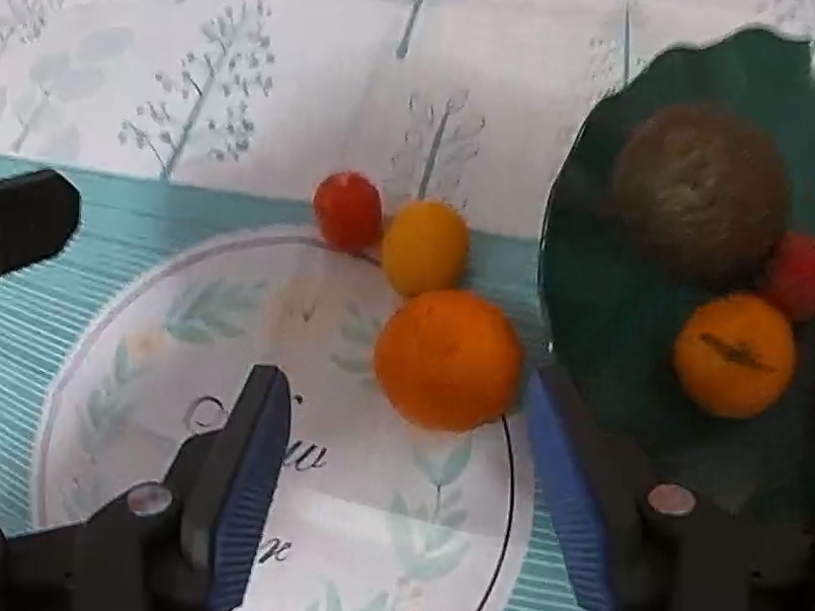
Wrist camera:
the red cherry tomato near (x=345, y=201) how wide Roughly 0.025 m.
Let me know the depth of the yellow fruit near (x=424, y=241). Roughly 0.212 m from the viewpoint.
how far apart the yellow fruit near (x=424, y=241) and the dark green plate near (x=616, y=315) Approximately 0.070 m.
